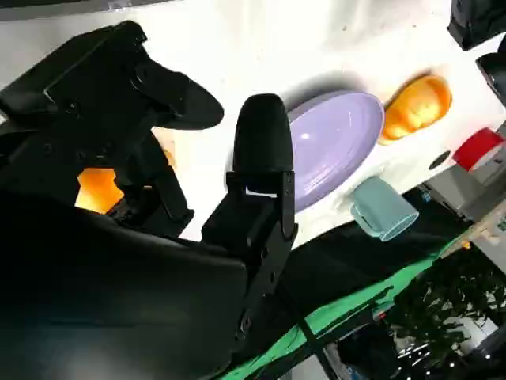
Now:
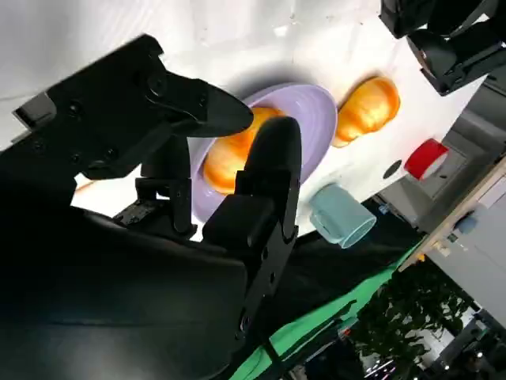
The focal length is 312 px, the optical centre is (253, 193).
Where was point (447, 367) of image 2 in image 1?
[487, 356]
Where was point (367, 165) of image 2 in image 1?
[412, 158]
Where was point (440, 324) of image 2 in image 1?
[483, 313]
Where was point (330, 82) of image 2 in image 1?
[378, 85]
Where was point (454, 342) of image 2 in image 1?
[497, 332]
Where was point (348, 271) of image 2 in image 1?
[386, 258]
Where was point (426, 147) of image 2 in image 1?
[479, 136]
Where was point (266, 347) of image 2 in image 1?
[302, 326]
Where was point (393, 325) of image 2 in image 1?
[431, 310]
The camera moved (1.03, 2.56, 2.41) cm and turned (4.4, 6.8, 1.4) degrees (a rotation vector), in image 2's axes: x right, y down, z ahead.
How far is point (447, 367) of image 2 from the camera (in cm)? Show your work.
Same point in image 1: (487, 356)
Lens distortion: small
Without the rotation = (487, 356) rotated by (-4.4, -6.8, -1.4) degrees = (446, 368)
Parallax in x = 446 - 447 = -1 px, too small to triangulate
Depth by eye ≈ 421.1 cm
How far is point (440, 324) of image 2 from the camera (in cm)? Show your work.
Same point in image 1: (483, 313)
Lens distortion: small
Without the rotation = (483, 313) rotated by (-4.4, -6.8, -1.4) degrees = (439, 326)
Parallax in y = 326 - 324 = 2 px, too small to triangulate
Depth by eye ≈ 403.7 cm
